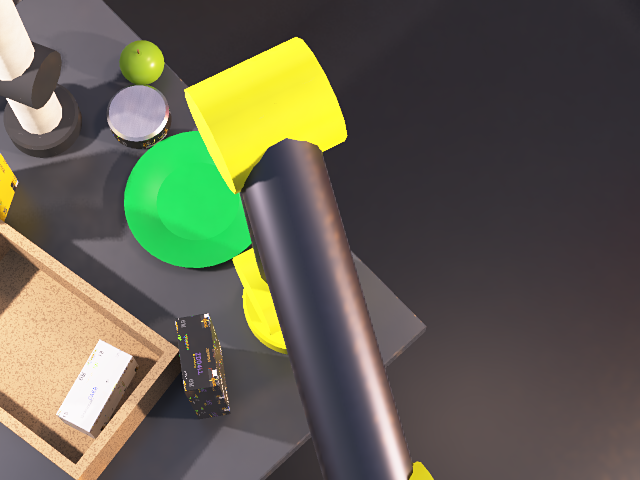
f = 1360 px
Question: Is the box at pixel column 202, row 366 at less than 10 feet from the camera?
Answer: yes

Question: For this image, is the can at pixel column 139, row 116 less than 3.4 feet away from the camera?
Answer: no

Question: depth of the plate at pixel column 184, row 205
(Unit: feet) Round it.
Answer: From the lens, the plate at pixel column 184, row 205 is about 6 feet away.

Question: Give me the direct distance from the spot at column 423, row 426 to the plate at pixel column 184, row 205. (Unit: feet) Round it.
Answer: In the real scene, the spot at column 423, row 426 and the plate at pixel column 184, row 205 are separated by 3 feet, point to point.

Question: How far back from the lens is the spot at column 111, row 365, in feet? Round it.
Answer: In camera coordinates, the spot at column 111, row 365 has a depth of 6 feet.

